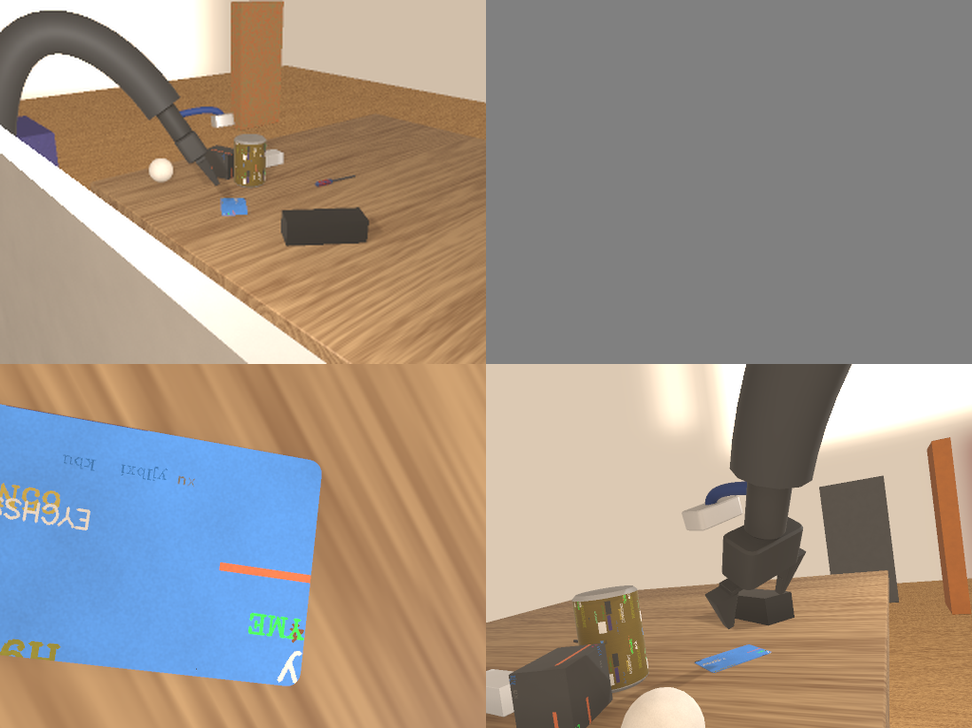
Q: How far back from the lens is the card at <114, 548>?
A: 6.6 in
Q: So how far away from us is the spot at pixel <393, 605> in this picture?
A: 7.2 in
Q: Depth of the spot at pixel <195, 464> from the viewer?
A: 6.9 in
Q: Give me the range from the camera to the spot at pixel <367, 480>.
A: 7.3 in
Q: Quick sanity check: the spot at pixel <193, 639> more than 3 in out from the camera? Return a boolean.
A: True
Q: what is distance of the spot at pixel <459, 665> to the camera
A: 7.3 in
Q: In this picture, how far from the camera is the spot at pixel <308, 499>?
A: 7.1 in
